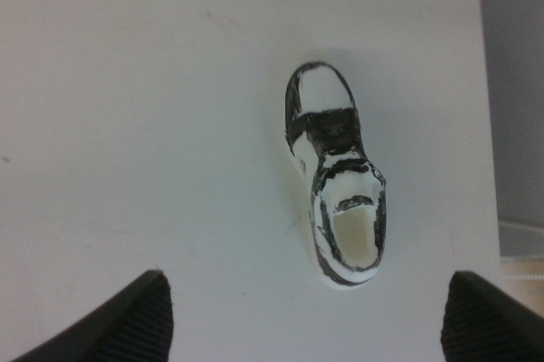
- Edge to edge, how wide is the shoe at <335, 175>, in cm?
- 4.8 centimeters
- Report the longest visible dimension of the shoe at <335, 175>. (in cm)
- 16.0 centimeters
